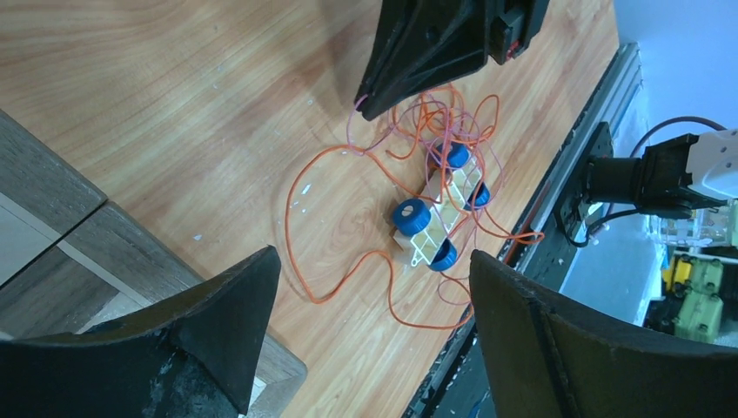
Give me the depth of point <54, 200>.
0.138 m.

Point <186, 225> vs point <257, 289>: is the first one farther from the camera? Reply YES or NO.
YES

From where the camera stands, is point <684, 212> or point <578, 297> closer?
Point <684, 212>, I think.

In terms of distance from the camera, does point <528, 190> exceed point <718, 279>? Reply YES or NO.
NO

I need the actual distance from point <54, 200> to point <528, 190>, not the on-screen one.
Approximately 0.423 m.

